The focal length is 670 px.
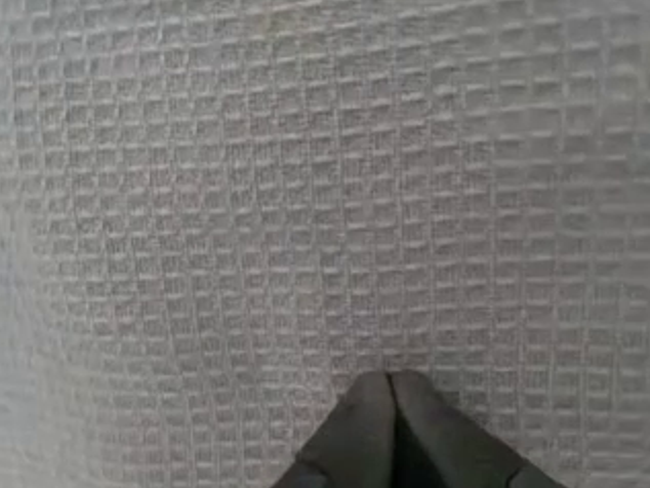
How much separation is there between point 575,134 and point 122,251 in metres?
0.077

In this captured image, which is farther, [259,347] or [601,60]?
[259,347]

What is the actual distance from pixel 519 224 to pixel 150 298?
0.214 feet

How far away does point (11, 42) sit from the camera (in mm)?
114

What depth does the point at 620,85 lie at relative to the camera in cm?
9.0

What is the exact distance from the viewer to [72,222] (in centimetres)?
12.0

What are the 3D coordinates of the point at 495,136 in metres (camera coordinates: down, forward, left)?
(-0.015, 0.096, -0.024)

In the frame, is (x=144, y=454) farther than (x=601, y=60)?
Yes

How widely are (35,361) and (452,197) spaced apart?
3.48 inches

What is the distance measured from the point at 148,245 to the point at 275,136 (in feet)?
0.102

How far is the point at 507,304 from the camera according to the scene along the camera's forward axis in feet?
0.334

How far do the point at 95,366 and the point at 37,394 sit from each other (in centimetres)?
1.7

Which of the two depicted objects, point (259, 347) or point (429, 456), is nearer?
point (429, 456)

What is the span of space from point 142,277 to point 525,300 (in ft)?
0.216

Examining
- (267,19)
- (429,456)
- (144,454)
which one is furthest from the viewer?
(144,454)

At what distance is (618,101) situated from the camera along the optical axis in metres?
0.090

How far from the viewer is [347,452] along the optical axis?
0.242ft

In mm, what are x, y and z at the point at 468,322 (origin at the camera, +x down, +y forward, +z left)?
(13, 104, -23)

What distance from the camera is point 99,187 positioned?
0.117m

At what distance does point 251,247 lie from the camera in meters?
0.112

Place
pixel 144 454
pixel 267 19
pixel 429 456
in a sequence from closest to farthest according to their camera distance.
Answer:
pixel 429 456 → pixel 267 19 → pixel 144 454

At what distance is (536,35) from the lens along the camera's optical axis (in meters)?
0.091

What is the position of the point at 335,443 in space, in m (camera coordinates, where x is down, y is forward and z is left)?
(0.023, 0.076, -0.001)
